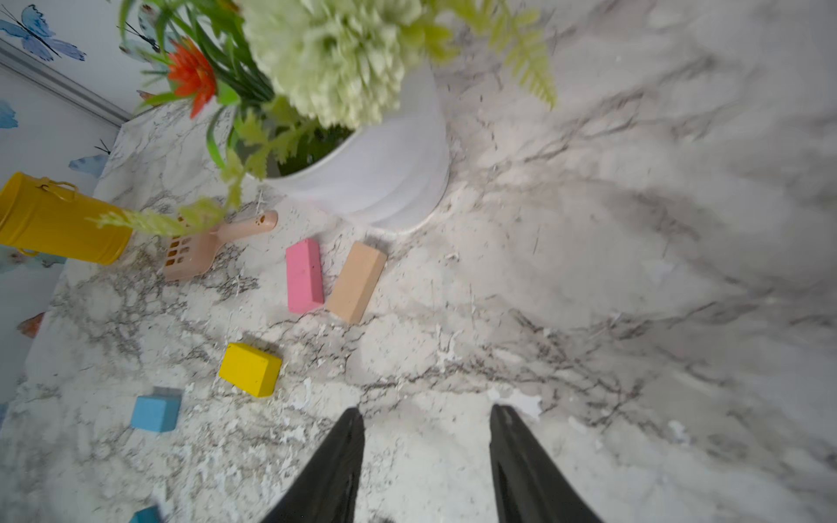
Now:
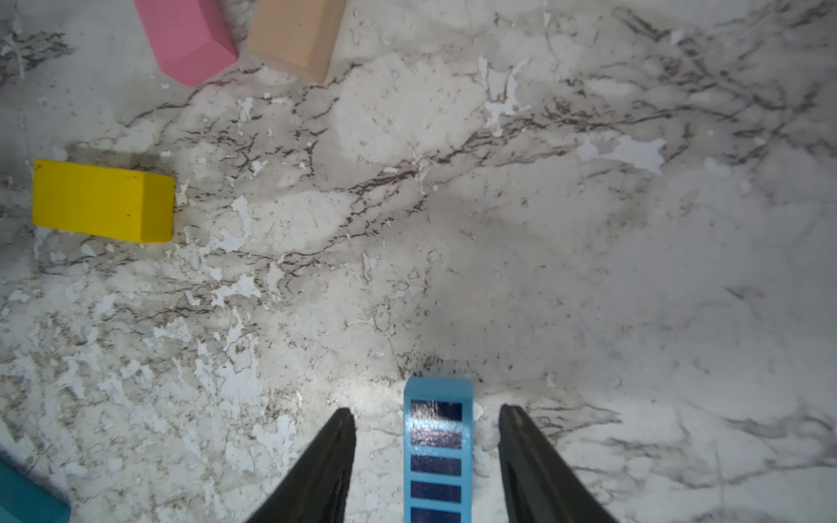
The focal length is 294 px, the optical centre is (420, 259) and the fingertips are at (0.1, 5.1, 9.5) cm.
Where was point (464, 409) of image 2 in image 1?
out of view
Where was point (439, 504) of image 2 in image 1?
out of view
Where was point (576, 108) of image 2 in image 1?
[487, 365]
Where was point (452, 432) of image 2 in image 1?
out of view
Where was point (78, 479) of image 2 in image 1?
out of view
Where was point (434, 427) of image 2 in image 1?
out of view
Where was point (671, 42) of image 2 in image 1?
[544, 335]
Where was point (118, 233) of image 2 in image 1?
[249, 390]
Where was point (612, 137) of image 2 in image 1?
[508, 388]
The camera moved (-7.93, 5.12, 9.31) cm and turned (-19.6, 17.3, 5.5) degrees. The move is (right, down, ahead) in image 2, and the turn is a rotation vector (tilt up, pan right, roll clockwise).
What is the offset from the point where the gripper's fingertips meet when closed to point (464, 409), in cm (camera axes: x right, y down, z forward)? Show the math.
In image 1: out of view, so can't triangulate
Estimated depth ≈ 11.3 cm
Right of the camera ≈ 1.7 cm
Down from the camera ≈ 5.4 cm
Offset = (right, down, depth) − fingertips = (1.7, 5.4, 11.3) − (0.1, 5.1, 9.5) = (1.6, 0.3, 1.8) cm
Between the fingers? maybe
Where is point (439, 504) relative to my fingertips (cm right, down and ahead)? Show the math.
In image 1: out of view, so can't triangulate
Estimated depth ≈ 11.7 cm
Right of the camera ≈ 0.8 cm
Down from the camera ≈ 9.1 cm
Offset = (right, down, depth) − fingertips = (0.8, 9.1, 11.7) − (0.1, 5.1, 9.5) = (0.7, 4.0, 2.2) cm
Between the fingers? no
